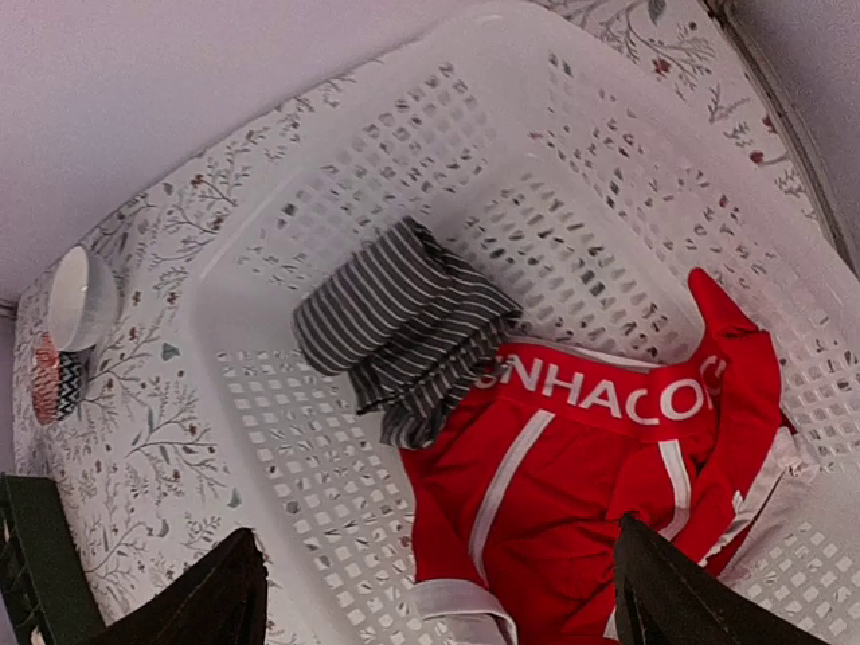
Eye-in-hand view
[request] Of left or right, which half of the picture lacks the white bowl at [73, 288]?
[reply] right
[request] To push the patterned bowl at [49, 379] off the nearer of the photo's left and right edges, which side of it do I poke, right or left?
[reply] right
